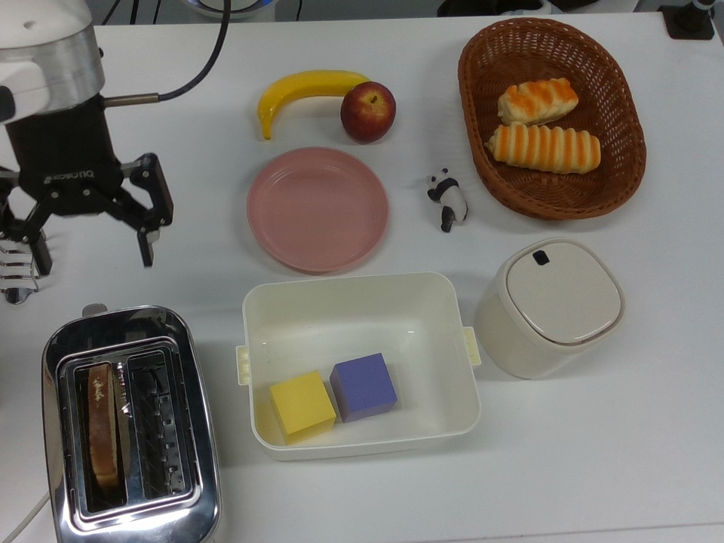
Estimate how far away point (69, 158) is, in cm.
50.6
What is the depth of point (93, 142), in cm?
51.4
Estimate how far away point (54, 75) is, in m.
0.463
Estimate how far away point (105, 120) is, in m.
0.526
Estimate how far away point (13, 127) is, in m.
0.495
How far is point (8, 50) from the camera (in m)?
0.446
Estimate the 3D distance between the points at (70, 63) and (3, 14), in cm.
5.1
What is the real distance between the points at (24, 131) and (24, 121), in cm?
0.8
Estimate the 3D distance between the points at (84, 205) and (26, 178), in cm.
5.0
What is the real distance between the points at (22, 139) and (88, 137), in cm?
4.7
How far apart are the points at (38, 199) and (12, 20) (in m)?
0.159
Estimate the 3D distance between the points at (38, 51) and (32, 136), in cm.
6.8
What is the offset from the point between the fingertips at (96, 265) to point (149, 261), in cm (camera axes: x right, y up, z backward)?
4.9, 0.3, 0.5
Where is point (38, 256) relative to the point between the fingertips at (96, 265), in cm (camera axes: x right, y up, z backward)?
-4.5, 0.7, 2.3
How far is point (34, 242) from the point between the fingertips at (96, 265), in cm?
5.8
